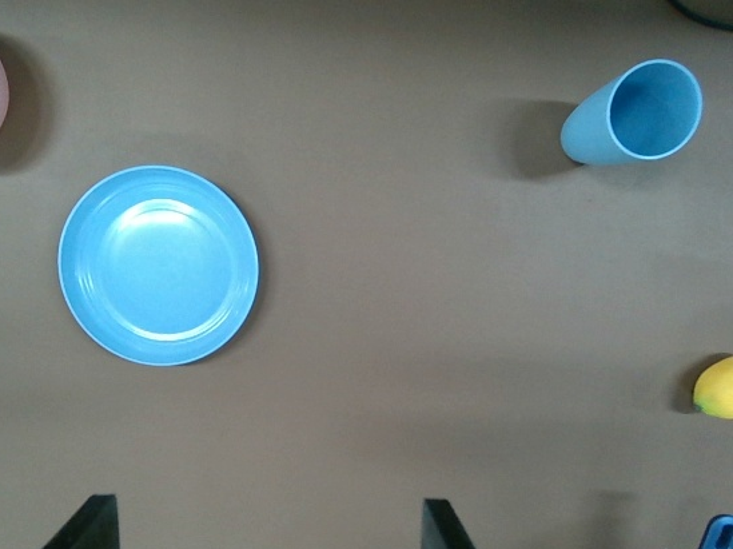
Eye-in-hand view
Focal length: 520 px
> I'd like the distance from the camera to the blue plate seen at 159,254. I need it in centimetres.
53 cm
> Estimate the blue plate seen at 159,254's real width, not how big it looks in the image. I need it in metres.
0.20 m
